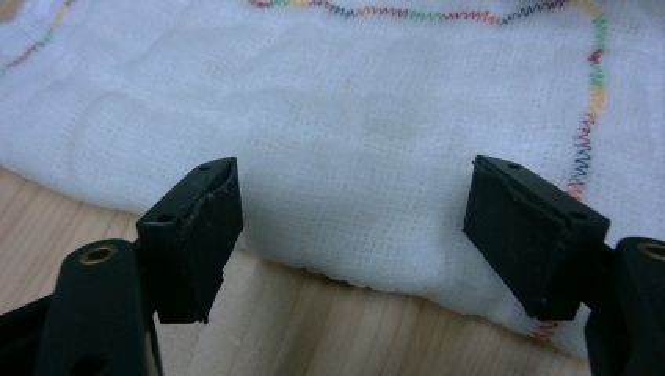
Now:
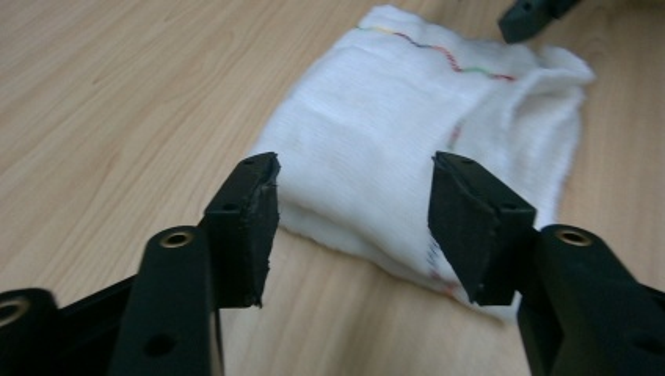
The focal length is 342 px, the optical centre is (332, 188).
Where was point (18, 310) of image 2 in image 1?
on the gripper
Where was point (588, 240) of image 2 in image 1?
on the gripper
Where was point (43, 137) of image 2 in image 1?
out of view
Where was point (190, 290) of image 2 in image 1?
on the gripper
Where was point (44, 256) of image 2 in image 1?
out of view
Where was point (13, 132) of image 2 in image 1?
out of view
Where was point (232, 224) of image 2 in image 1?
on the gripper
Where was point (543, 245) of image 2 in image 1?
on the gripper
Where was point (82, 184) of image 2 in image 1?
out of view
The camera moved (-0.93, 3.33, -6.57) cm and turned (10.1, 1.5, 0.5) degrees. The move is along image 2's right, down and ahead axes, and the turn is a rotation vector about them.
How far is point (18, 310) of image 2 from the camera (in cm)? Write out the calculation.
Match in image 1: it moves with the camera, so can't triangulate
Depth ≈ 5.8 cm
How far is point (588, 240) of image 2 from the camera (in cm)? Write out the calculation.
Match in image 1: it moves with the camera, so can't triangulate
Depth ≈ 7.1 cm
